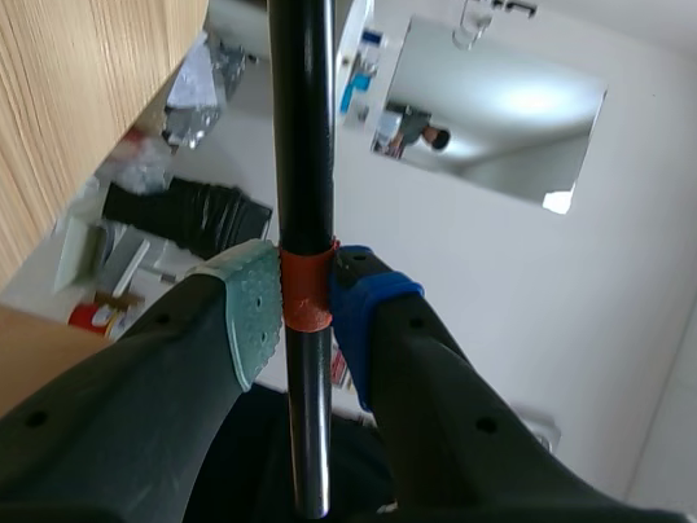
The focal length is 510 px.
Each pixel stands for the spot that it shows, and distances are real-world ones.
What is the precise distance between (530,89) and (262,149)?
1.18 metres

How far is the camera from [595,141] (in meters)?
2.17

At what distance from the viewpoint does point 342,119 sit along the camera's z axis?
85.57 inches

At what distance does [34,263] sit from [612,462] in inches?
97.71

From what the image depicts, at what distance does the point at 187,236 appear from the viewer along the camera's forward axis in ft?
6.32

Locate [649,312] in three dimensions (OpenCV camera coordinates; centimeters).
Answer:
(134.7, 22.9, 224.3)

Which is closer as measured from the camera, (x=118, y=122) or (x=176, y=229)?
(x=118, y=122)

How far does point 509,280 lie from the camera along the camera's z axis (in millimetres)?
2255

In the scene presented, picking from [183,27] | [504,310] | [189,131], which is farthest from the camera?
[504,310]

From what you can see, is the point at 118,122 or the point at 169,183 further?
the point at 169,183

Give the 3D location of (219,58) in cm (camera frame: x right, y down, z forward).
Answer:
(-46.9, -73.8, 181.9)

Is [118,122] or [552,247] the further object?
[552,247]

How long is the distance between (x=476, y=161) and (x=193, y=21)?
6.444 ft

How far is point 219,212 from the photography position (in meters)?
1.92

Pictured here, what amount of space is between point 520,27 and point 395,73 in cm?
57.0

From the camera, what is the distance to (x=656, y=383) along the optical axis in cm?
227.4

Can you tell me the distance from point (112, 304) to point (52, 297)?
284mm

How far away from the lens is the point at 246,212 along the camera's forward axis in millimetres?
1926

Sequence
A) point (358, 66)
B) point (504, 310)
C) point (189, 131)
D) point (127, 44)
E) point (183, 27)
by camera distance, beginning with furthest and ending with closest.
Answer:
1. point (504, 310)
2. point (358, 66)
3. point (189, 131)
4. point (183, 27)
5. point (127, 44)

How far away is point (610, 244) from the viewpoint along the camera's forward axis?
7.274 feet

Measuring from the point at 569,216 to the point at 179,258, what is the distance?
1693 mm

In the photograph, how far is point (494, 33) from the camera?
2.13m

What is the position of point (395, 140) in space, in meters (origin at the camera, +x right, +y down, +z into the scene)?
(0.205, -0.526, 2.187)
